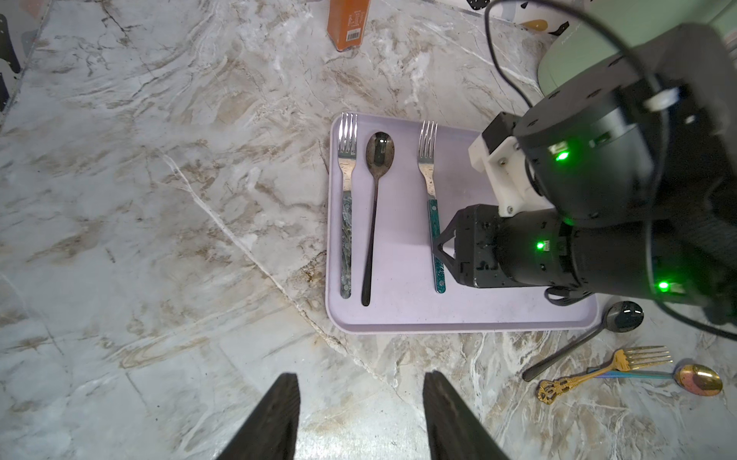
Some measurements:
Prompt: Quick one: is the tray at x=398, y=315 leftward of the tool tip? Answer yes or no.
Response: no

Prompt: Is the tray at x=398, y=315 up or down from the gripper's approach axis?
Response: down

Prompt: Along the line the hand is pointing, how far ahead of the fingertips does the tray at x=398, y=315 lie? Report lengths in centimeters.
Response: 16.7

